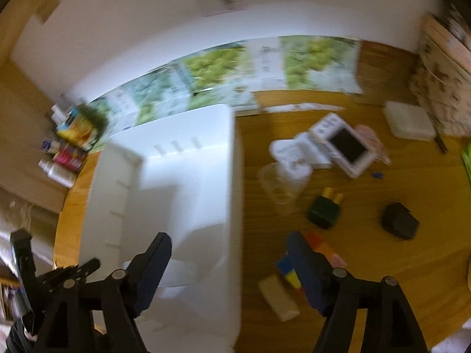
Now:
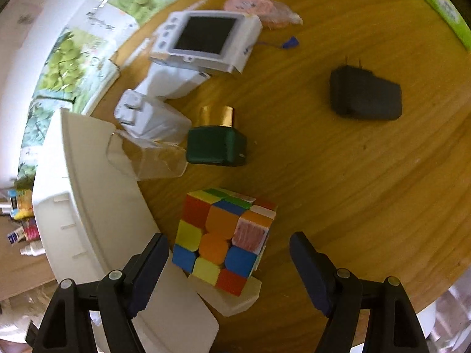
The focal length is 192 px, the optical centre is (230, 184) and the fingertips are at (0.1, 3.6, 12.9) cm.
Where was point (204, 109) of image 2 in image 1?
[327, 187]
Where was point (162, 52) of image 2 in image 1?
[320, 137]
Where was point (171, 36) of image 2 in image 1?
[329, 130]
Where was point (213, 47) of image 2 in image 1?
[349, 157]
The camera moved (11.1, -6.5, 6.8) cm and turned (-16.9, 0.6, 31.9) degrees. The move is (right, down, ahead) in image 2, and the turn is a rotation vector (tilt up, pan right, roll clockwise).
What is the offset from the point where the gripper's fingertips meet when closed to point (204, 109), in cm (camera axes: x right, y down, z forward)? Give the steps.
In image 1: (327, 187)
Lens distortion: too large to triangulate
Depth by eye ≈ 13.8 cm
Right of the camera ≈ -2.0 cm
Down from the camera ≈ -5.7 cm
From the fingertips = (right, down, depth) − fingertips = (-2.0, -5.7, 13.8) − (0.1, 3.6, 12.9) = (-2.1, -9.3, 0.9) cm
Would the fingertips close on that exact spot? no
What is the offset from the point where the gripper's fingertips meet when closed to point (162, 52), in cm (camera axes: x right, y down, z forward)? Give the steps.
In image 1: (320, 137)
Lens distortion: too large to triangulate
Depth by eye ≈ 13.4 cm
Right of the camera ≈ -6.0 cm
Down from the camera ≈ -11.7 cm
From the fingertips = (right, down, depth) − fingertips = (-6.0, -11.7, 13.4) − (0.1, 3.6, 12.9) = (-6.1, -15.3, 0.5) cm
Would the fingertips close on that exact spot? no
